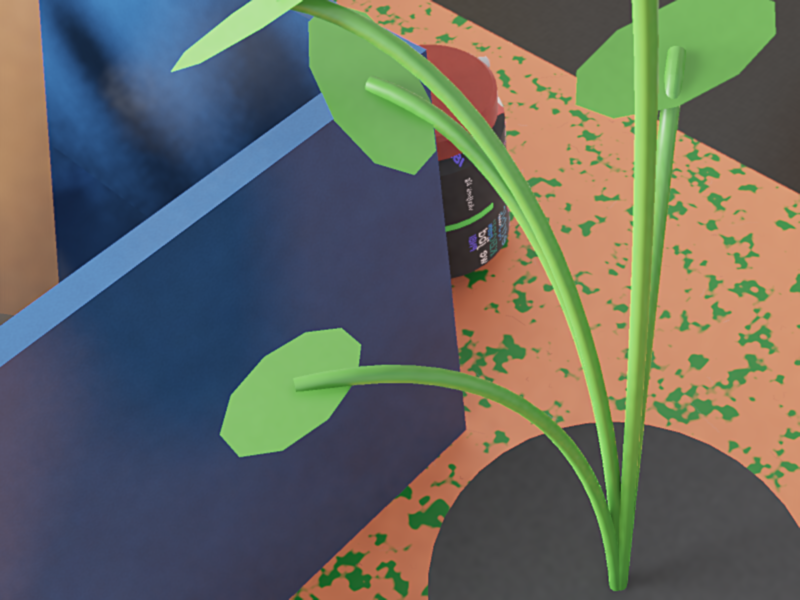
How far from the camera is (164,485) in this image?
0.385 meters

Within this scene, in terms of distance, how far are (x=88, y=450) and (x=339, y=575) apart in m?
0.180

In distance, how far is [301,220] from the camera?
14.46 inches

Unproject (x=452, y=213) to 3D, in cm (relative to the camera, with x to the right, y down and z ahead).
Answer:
(2.5, -4.1, 55.5)

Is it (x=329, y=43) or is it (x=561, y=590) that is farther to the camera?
(x=561, y=590)

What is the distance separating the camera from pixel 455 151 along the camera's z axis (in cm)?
53.1

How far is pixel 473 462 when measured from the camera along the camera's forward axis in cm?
52.7

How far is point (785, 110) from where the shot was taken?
1.890 m

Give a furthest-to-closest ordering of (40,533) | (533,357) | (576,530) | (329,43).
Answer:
(533,357), (576,530), (40,533), (329,43)

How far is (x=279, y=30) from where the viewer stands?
40.6 centimetres

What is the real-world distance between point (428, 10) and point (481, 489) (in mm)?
434

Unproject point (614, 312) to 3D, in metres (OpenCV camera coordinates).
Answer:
(0.106, 0.006, 0.574)

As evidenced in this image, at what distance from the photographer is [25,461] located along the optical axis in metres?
0.330

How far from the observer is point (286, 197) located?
1.168 feet

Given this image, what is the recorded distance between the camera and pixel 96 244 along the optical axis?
63.7 centimetres

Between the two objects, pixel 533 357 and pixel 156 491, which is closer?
pixel 156 491

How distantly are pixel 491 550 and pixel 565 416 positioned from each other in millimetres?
170

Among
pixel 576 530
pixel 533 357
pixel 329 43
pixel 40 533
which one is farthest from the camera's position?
pixel 533 357

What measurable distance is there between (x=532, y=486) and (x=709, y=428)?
166mm

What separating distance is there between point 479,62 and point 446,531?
256mm

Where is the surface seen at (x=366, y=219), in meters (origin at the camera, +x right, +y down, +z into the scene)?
(-0.011, -0.027, 0.393)

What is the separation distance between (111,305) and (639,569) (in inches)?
7.20
